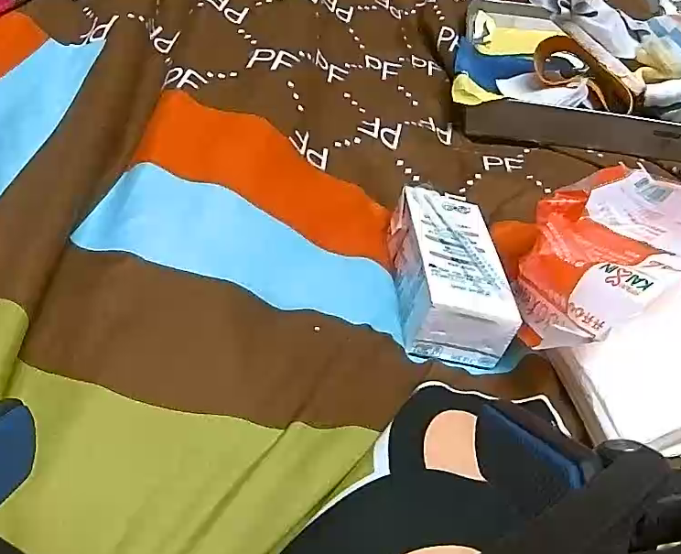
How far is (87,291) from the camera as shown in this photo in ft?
0.98

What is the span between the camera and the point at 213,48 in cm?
45.3

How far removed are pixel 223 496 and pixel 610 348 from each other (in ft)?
0.62

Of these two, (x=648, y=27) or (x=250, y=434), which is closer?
(x=250, y=434)

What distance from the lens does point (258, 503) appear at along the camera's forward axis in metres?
0.25

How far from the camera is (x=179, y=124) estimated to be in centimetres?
38.9

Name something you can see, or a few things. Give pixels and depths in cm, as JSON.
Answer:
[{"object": "bed", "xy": [156, 370], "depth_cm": 27.7}]

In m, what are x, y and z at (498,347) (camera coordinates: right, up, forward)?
(0.083, -0.037, 0.354)

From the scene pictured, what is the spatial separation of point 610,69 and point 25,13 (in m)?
0.46

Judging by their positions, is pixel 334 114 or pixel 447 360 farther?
pixel 334 114

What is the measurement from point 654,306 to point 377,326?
14.8cm

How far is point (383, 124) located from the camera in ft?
1.64

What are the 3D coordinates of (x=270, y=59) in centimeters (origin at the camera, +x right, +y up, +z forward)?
(-4.7, 15.2, 46.2)

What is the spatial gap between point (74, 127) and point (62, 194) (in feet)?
0.18

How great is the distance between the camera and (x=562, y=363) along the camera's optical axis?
32.7 cm

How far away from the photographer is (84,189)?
339 millimetres

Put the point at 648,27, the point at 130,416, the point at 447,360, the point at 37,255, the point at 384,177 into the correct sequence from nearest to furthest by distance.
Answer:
the point at 130,416, the point at 37,255, the point at 447,360, the point at 384,177, the point at 648,27

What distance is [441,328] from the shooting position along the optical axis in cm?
34.6
